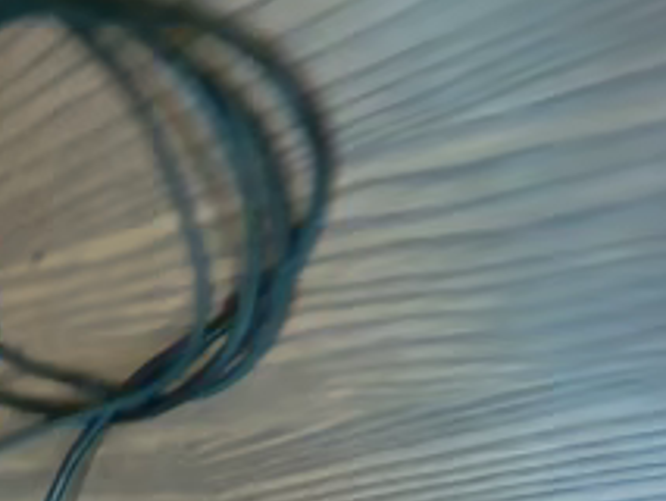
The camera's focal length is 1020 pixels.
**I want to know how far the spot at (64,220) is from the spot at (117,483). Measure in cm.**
Approx. 9.7 cm.

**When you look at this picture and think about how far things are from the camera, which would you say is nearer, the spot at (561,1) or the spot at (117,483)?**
The spot at (561,1).

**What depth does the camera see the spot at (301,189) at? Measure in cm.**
Approx. 27.7 cm.

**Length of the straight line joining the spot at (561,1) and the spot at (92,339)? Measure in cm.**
Approx. 17.9 cm.

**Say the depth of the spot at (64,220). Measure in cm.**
Approx. 31.2 cm.

